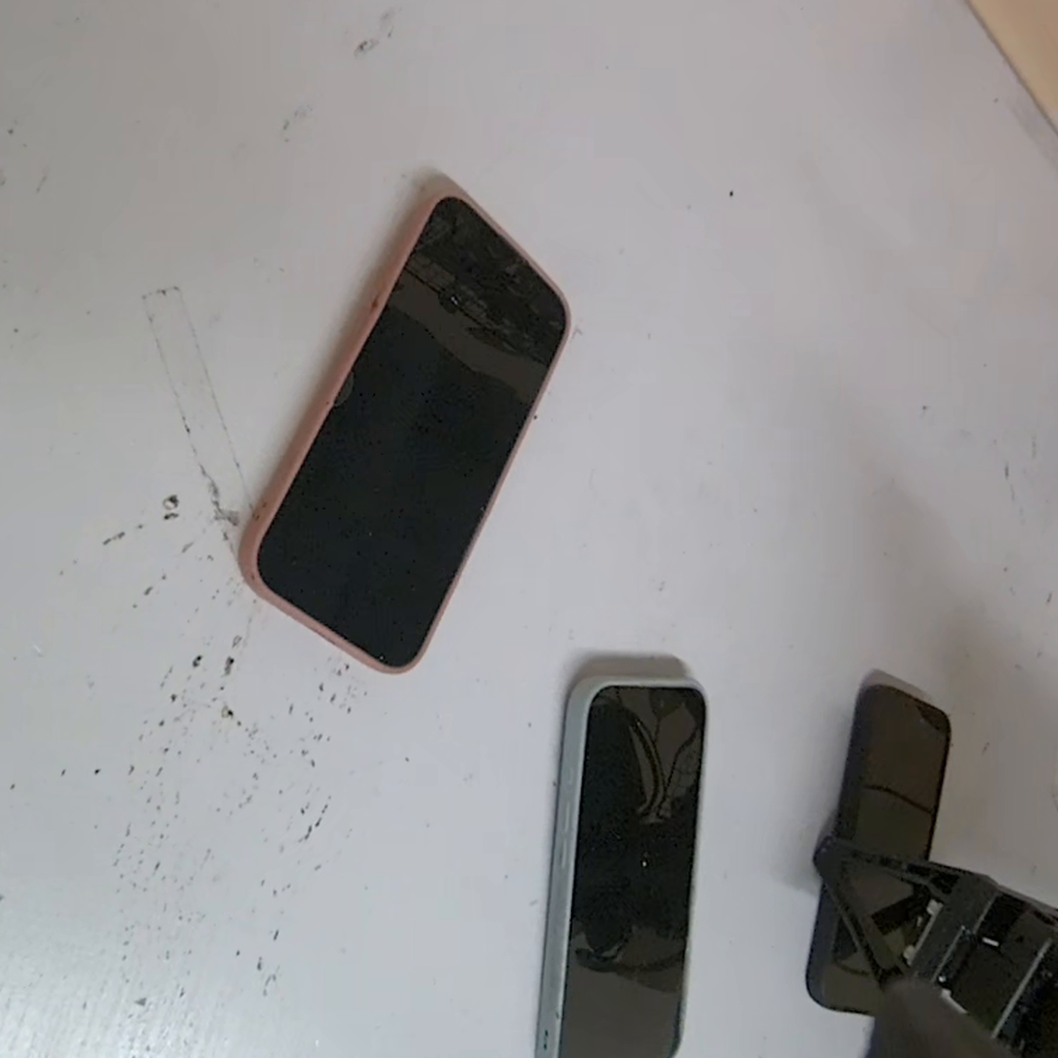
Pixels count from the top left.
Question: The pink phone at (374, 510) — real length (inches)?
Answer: 5.9 inches

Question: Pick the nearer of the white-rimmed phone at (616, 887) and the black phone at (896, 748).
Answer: the white-rimmed phone

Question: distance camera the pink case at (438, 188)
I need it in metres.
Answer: 0.338 metres

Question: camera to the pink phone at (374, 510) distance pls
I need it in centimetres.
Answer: 31.1 centimetres

